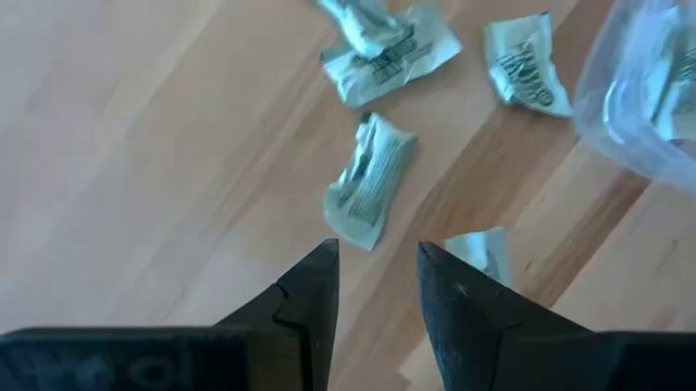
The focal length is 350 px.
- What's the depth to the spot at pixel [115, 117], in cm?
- Approximately 16.6 cm.
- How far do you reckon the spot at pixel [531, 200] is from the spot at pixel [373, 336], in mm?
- Straight line: 105 mm.
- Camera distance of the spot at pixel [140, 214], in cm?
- I'd say 16.9 cm.
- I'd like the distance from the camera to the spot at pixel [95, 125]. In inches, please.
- 6.5 in, roughly.
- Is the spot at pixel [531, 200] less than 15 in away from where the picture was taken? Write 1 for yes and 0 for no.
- 1
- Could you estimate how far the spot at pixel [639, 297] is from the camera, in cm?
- Close to 18.1 cm.
